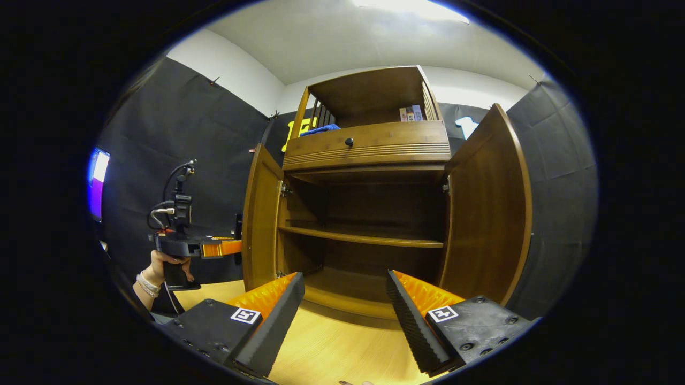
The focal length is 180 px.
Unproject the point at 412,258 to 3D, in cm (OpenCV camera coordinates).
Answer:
(31.9, 32.2, 70.2)

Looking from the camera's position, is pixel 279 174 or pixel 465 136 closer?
pixel 279 174

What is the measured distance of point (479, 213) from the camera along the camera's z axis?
214mm

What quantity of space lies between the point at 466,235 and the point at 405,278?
225 mm

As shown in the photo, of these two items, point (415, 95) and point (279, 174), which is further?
point (415, 95)

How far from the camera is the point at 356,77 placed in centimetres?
65.8

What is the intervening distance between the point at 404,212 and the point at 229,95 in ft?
5.034

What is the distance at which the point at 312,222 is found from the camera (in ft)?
2.588

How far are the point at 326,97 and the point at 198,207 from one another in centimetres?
108.1

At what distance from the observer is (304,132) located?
681mm

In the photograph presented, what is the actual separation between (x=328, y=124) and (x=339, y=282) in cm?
100.2

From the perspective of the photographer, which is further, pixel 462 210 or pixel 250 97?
pixel 250 97

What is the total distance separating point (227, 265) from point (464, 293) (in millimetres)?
1341

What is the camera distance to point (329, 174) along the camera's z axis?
57.0 cm

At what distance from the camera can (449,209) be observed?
35.2cm

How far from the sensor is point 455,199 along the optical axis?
1.069ft

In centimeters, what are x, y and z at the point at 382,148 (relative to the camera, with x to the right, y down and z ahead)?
(11.1, -15.5, 46.7)

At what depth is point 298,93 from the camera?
1775mm

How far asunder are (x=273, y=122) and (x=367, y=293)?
5.258 ft

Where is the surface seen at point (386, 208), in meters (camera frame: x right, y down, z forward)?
(0.202, 0.066, 0.789)

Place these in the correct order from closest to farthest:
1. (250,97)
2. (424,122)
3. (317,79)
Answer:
(424,122) < (250,97) < (317,79)

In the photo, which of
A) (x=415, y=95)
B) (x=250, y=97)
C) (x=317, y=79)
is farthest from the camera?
(x=317, y=79)

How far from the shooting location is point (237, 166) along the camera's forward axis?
1.075 meters
